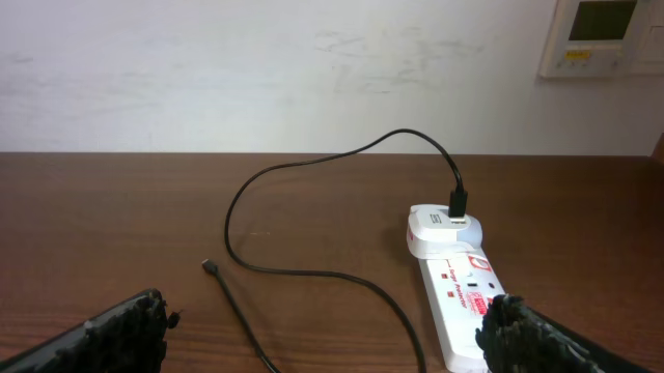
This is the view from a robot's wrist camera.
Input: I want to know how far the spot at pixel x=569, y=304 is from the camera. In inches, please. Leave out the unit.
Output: 12
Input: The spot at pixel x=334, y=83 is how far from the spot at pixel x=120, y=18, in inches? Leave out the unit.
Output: 14
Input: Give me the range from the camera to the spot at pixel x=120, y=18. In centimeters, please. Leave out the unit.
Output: 53
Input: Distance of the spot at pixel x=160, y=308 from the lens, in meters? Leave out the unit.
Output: 0.09
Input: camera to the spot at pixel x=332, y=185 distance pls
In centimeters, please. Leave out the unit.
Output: 52
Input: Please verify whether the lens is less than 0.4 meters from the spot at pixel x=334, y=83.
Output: no
